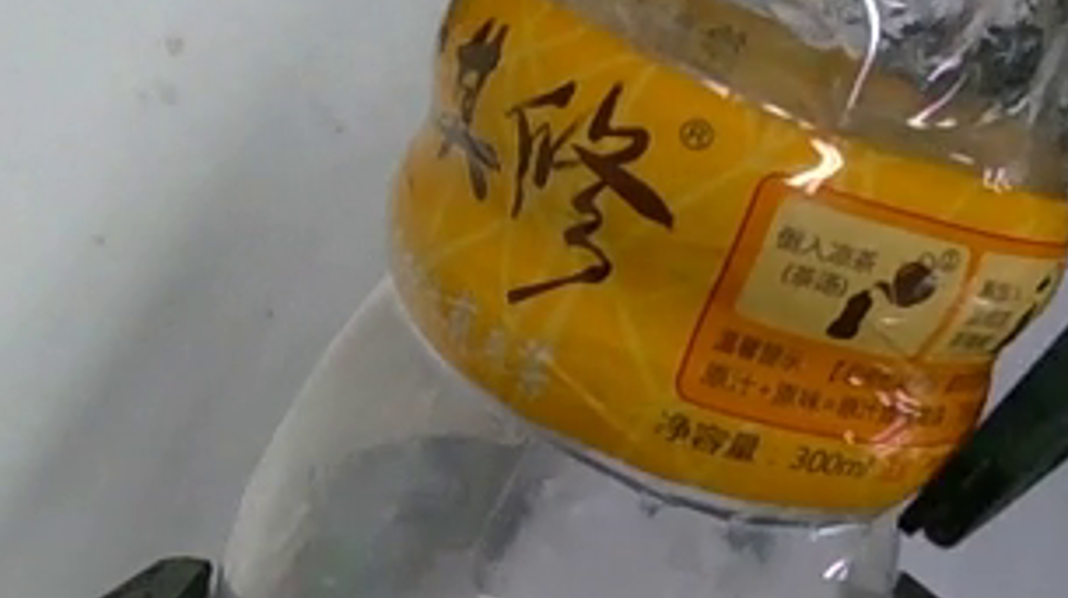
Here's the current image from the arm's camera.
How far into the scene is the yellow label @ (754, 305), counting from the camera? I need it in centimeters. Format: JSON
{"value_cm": 9.9}
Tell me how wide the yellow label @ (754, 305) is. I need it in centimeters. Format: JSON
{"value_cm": 2.9}
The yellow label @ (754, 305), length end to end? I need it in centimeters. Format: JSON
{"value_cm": 5.0}
